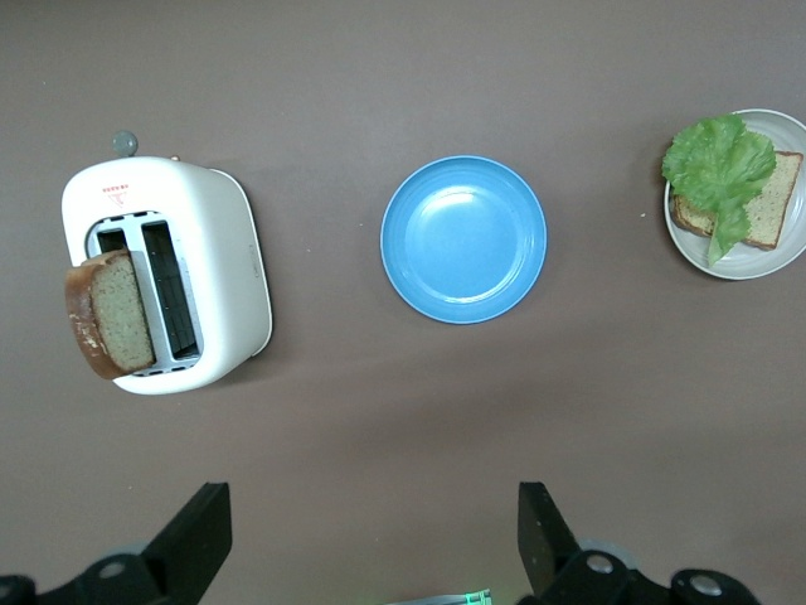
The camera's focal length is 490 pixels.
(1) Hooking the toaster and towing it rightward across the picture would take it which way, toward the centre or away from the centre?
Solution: Toward the centre.
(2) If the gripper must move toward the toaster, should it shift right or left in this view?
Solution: Left.
